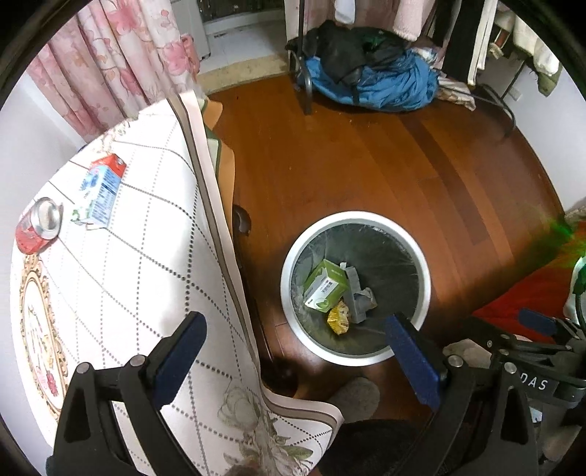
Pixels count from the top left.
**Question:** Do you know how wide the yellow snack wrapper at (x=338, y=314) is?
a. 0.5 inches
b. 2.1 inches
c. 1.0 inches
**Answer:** b

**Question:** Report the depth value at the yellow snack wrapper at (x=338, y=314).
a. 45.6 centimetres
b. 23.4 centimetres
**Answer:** a

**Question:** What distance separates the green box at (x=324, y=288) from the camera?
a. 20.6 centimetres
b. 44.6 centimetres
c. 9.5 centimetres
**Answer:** b

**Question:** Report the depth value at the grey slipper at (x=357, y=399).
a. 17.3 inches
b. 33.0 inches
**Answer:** a

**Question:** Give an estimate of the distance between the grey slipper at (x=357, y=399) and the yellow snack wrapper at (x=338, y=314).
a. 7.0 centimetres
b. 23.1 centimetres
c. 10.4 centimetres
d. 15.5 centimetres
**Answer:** b

